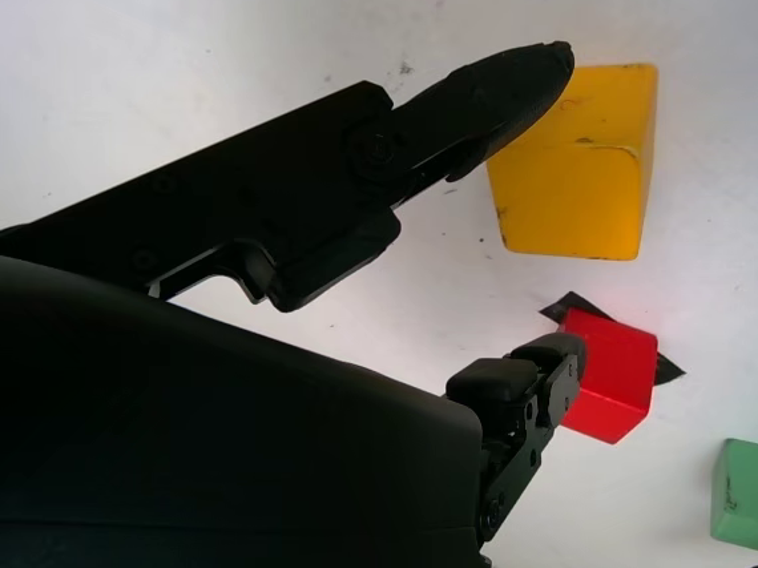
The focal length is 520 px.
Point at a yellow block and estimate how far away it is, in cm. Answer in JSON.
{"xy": [572, 181], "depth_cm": 15.6}
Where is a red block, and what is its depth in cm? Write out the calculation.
Location: (616, 387)
Edges: (592, 436), (613, 321)
Apparent size = √((613 - 592)² + (436 - 321)²) = 117 px
Actual size ≈ 6.2 cm
Distance from the camera = focal length × actual size / apparent size = 520 × 6.2 / 117 = 27.6 cm
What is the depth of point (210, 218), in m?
0.076
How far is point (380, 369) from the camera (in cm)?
42.1
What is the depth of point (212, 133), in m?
0.280
